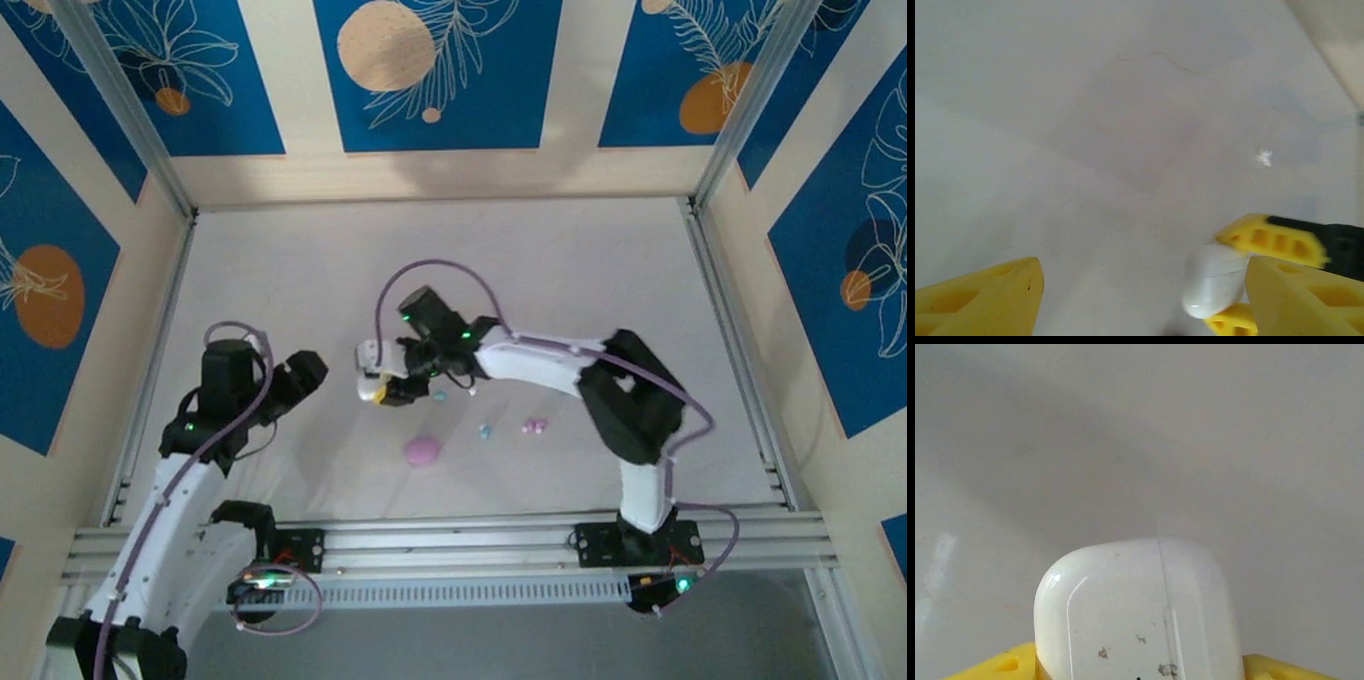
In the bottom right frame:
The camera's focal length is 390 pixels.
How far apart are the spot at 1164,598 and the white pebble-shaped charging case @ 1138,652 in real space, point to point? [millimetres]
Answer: 12
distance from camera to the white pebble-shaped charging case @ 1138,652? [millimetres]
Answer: 76
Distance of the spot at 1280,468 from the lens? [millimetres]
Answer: 227
